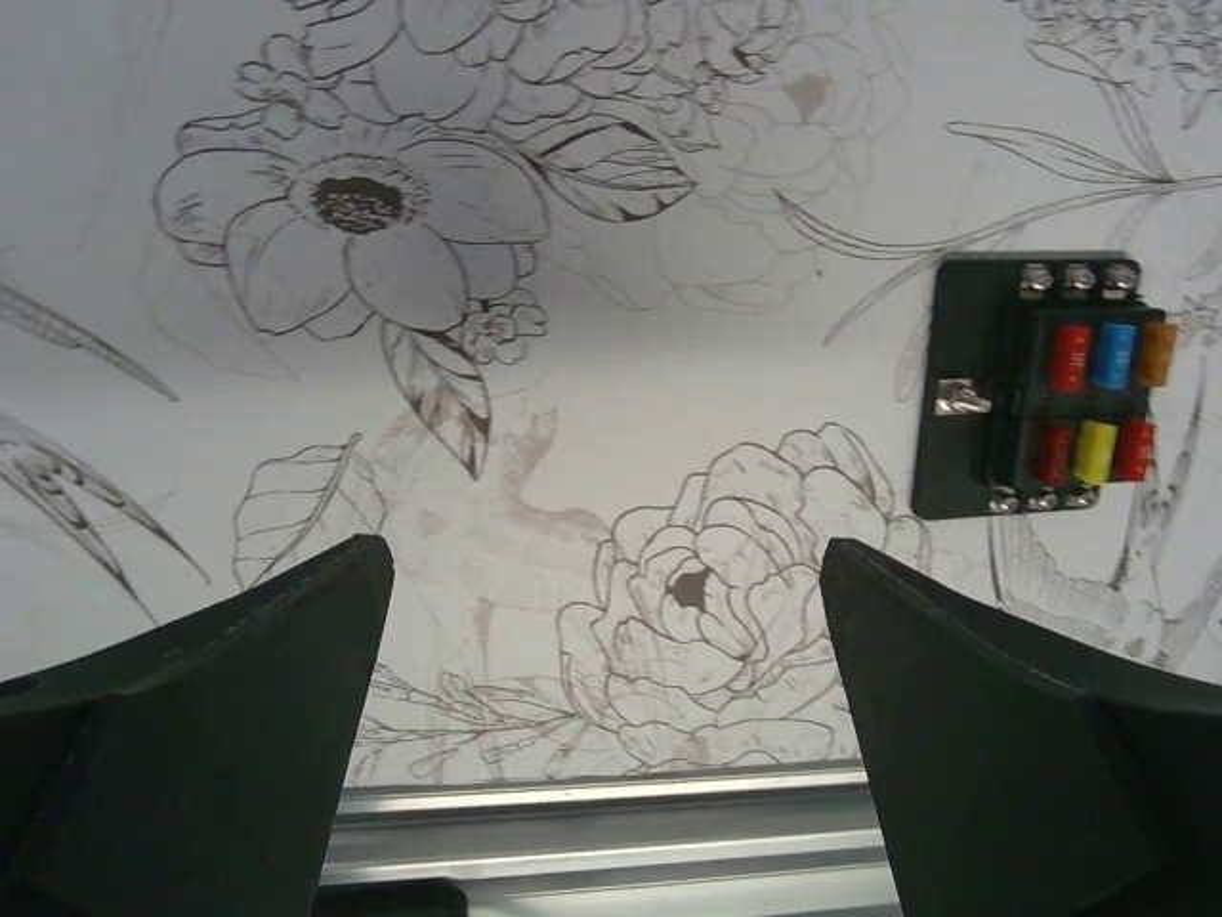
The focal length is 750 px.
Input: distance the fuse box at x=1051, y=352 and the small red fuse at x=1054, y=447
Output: 1.1 inches
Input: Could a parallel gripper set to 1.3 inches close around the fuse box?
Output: No
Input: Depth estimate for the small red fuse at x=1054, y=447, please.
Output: 9.0 inches
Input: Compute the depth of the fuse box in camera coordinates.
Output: 8.9 inches
